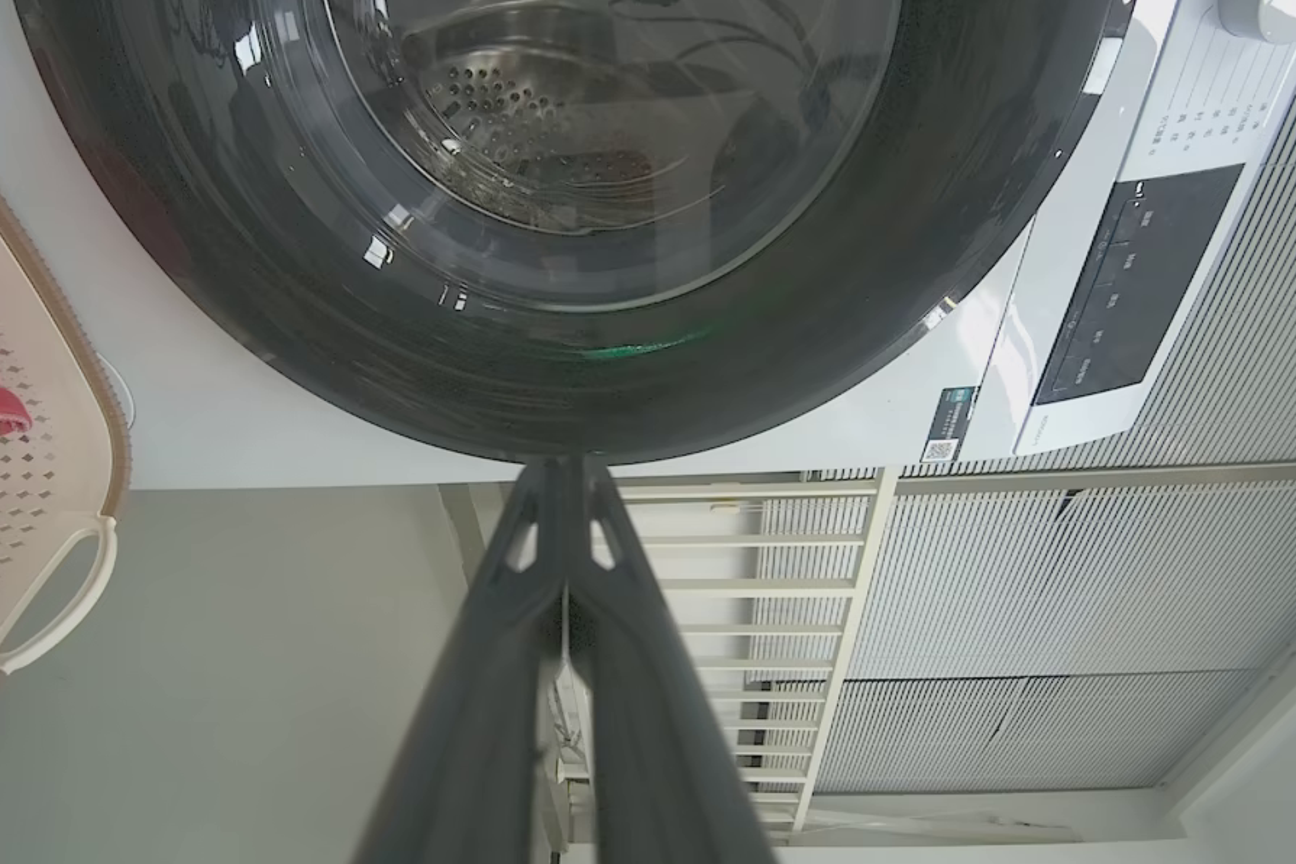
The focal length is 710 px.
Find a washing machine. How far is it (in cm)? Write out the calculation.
Pixel: (707, 164)
Opposite edges: (90, 170), (1256, 170)
Size in pixels = 1256 - 90 = 1166 px
Physical size ≈ 62.7 cm
Depth = focal length · physical size / size in pixels = 710 · 62.7 / 1166 = 38.2 cm
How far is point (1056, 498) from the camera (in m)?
1.704
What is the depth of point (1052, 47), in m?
0.299
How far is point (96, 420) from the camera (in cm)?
46.1
